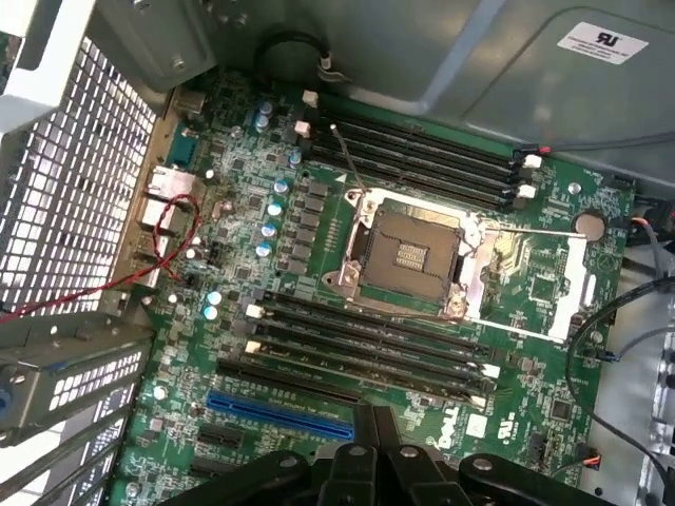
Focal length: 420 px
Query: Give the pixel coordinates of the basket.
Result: No basket in view
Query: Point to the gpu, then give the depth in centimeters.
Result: Not in view
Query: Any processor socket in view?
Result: Yes
